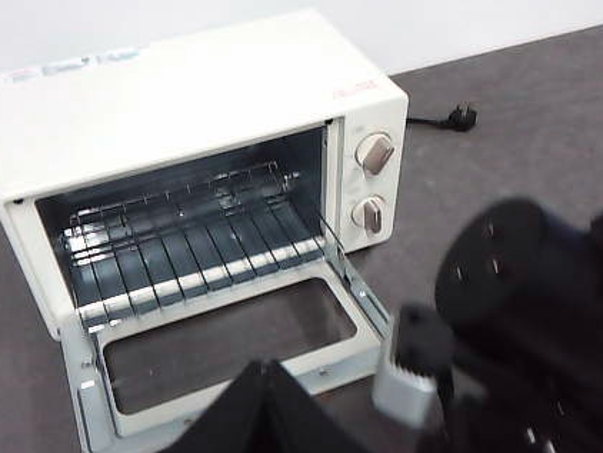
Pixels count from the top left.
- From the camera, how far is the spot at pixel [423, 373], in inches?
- Looks like 13.2 in.
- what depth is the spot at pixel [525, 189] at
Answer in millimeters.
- The camera is 807 mm from the spot at pixel [525, 189].
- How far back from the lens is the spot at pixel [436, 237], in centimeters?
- About 74.1 cm from the camera.
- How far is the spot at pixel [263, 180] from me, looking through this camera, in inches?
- Its depth is about 29.7 in.
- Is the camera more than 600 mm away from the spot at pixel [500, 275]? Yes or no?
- no
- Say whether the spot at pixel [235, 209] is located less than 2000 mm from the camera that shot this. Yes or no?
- yes
